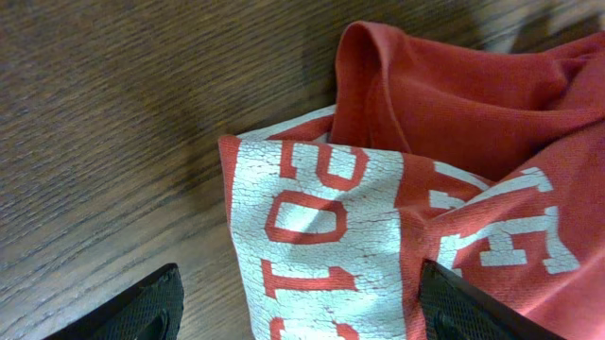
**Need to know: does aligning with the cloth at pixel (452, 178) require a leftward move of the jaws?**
no

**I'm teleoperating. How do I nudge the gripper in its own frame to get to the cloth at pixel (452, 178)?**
right: 5.4 cm, then up: 2.2 cm, then forward: 2.6 cm

